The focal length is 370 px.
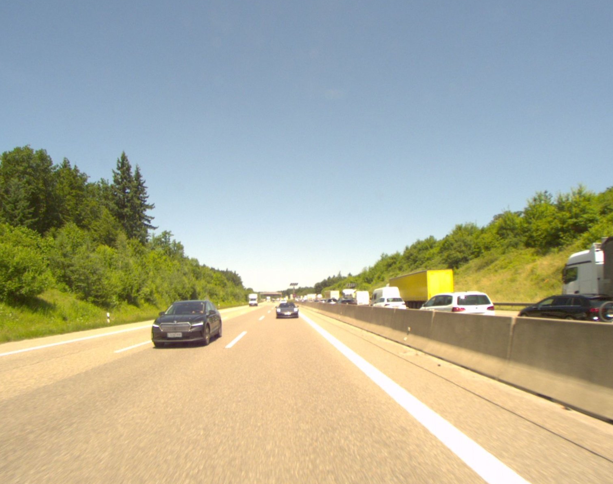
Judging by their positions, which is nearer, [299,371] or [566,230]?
[299,371]

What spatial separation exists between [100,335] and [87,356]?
8700mm

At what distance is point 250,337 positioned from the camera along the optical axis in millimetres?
15533

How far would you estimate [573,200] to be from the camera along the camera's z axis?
161 ft

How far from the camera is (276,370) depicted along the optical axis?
8.27m

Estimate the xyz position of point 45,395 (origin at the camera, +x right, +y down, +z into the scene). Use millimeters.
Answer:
(-4933, 2860, 6255)

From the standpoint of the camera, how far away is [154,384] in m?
7.06

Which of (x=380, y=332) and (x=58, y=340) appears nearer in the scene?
(x=380, y=332)

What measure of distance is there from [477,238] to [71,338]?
72.1 metres

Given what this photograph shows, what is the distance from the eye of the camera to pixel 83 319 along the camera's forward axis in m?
27.7

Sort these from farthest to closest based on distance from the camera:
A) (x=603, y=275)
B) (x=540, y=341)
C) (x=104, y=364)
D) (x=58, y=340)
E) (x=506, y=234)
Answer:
(x=506, y=234) → (x=603, y=275) → (x=58, y=340) → (x=104, y=364) → (x=540, y=341)

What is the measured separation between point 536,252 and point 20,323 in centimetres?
5724

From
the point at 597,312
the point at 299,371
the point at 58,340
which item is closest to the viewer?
the point at 299,371

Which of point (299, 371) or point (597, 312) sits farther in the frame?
point (597, 312)

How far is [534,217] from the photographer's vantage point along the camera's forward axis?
58862mm

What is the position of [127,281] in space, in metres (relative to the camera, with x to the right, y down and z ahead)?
(-20.21, 4.55, 40.11)

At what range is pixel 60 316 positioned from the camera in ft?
83.9

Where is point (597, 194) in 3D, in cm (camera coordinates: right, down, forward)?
(3671, -538, 5177)

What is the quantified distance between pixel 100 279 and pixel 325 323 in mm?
24144

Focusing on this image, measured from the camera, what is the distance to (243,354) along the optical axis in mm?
10774

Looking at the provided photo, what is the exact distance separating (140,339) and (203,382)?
10.6m

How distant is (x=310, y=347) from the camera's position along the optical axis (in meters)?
12.2

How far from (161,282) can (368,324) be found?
144 ft
